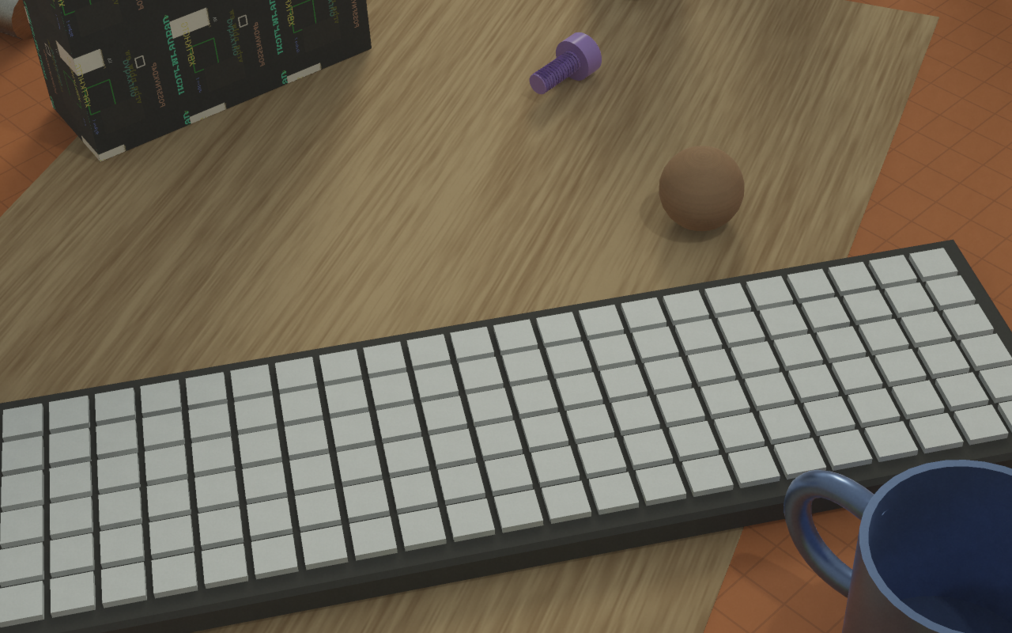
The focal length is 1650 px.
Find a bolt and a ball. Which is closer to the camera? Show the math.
Bolt: at (568, 62), depth ~ 85.7 cm
Ball: at (701, 188), depth ~ 75.0 cm
Compare the depths: 75.0 < 85.7
Closer to the camera: ball
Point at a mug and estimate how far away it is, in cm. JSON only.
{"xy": [916, 547], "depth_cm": 59.4}
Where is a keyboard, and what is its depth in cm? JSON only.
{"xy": [490, 444], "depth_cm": 66.2}
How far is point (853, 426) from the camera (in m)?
0.663
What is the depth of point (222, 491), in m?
0.649
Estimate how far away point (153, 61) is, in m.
0.820
